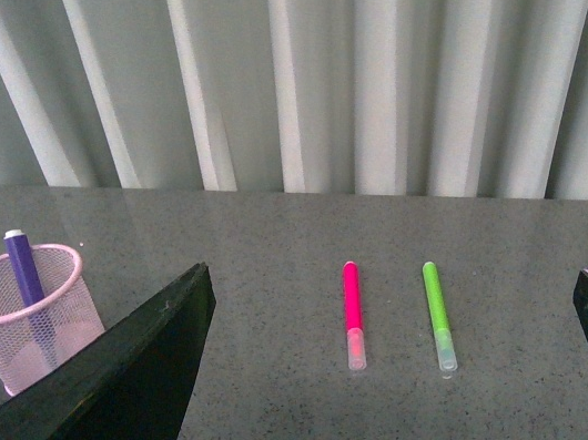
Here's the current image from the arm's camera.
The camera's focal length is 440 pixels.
The move that takes the tool tip to the green marker, in its own frame, is 3 in to the right, 10 in down and 9 in forward.
Seen from the hand camera, aiming at the pink pen calls for a shift down.
